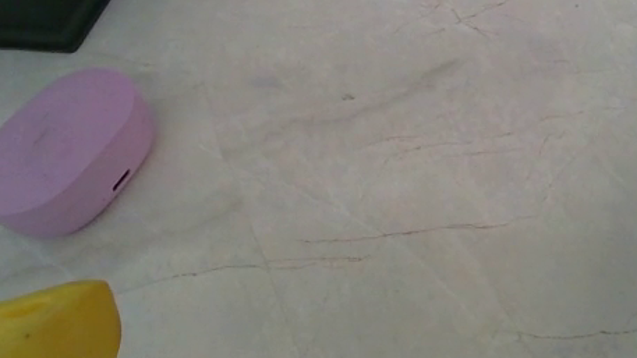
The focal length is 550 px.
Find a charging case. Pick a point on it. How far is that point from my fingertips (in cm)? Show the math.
Where the fingertips would meet: at (389, 308), depth ≈ 9.3 cm
Charging case: at (60, 159), depth ≈ 16.8 cm
Ahead = object depth − fingertip depth = 16.8 − 9.3 = 7.5 cm
Right of the fingertips ≈ -10.1 cm
Down from the fingertips ≈ -1.7 cm
Straight-line distance = √(ahead² + right² + down²) = √(7.5² + (-10.1)² + (-1.7)²) = 12.7 cm
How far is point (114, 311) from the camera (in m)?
0.09
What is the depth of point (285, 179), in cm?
18.7
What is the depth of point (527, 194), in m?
0.18
